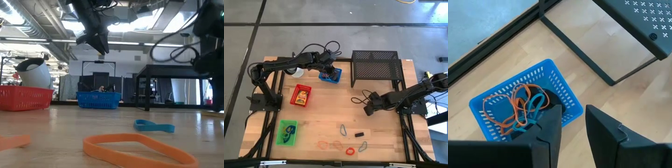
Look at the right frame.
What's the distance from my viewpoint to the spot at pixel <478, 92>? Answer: 29.7 cm.
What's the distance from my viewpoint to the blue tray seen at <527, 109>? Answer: 26.9 cm.
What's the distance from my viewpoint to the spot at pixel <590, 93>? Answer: 32.0 cm.
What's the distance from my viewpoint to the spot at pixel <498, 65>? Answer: 31.5 cm.
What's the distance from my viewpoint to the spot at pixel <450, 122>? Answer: 27.7 cm.
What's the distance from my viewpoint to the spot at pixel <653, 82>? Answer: 34.2 cm.
